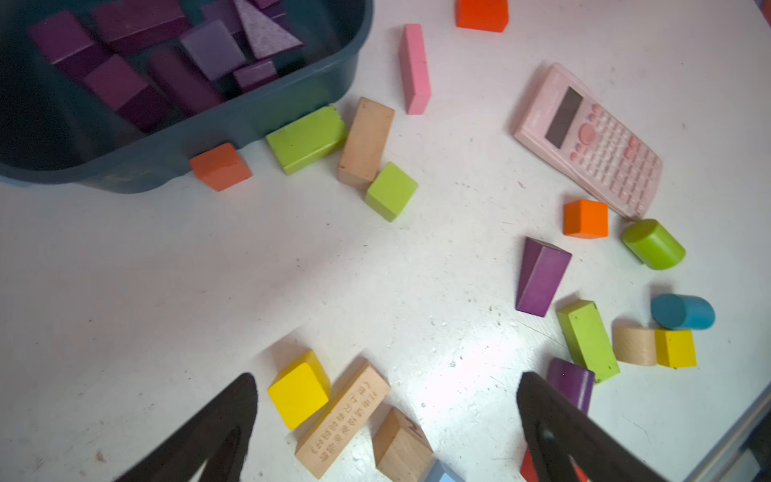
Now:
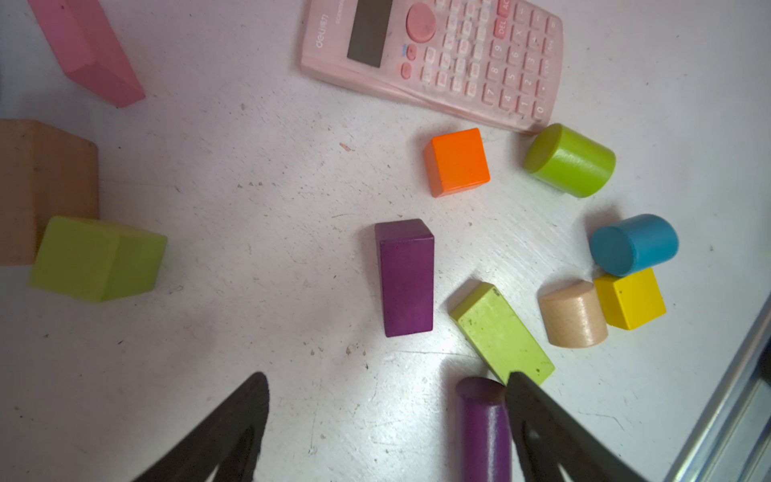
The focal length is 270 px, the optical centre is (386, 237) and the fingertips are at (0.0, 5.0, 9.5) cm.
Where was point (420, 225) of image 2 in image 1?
[556, 247]
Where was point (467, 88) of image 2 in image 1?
[603, 179]
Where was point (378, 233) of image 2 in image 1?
[528, 243]
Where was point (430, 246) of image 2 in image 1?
[567, 260]
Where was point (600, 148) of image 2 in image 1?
[677, 244]
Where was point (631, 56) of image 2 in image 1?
[698, 198]
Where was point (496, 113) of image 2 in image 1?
[615, 200]
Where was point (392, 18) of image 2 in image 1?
[572, 126]
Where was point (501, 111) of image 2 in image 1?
[619, 200]
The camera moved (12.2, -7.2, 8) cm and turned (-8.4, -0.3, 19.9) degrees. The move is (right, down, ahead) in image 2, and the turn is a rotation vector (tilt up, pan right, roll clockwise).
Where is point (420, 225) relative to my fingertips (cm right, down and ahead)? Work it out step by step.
Match in image 1: (556, 247)
Lens distortion: small
With the camera's turn undone = (556, 247) rotated by (8.4, 0.3, -19.9) degrees = (548, 148)
Disparity in x = 548 - 420 = 128 px
Pixels from centre = 548 - 386 = 162 px
Depth = (focal length × move right - pixels from centre × move ahead) / disparity = (270 × 12.2 - 162 × 8) / 128 = (3294 - 1296) / 128 = 1998 / 128 = 15.6 cm
Right of the camera = (x - centre x) × depth / focal length = (420 - 386) × 15.6 / 270 = 2.0 cm
Down from the camera = (y - centre y) × depth / focal length = (225 - 237) × 15.6 / 270 = -0.7 cm
Offset = (right, down, depth) - fingertips = (2.0, -0.7, 15.6) - (0.0, 5.0, 9.5) = (2.0, -5.7, 6.1) cm
Would closing now pinch that exact spot? no
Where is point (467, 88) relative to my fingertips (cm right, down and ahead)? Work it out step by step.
Match in image 1: (603, 179)
Lens distortion: small
With the camera's turn undone = (603, 179) rotated by (8.4, 0.3, -19.9) degrees = (578, 59)
Disparity in x = 578 - 467 = 111 px
Pixels from centre = 578 - 386 = 192 px
Depth = (focal length × move right - pixels from centre × move ahead) / disparity = (270 × 12.2 - 192 × 8) / 111 = (3294 - 1536) / 111 = 1758 / 111 = 15.8 cm
Right of the camera ≈ 4.7 cm
Down from the camera ≈ -8.1 cm
Offset = (right, down, depth) - fingertips = (4.7, -8.1, 15.8) - (0.0, 5.0, 9.5) = (4.7, -13.1, 6.3) cm
Would closing now pinch that exact spot? no
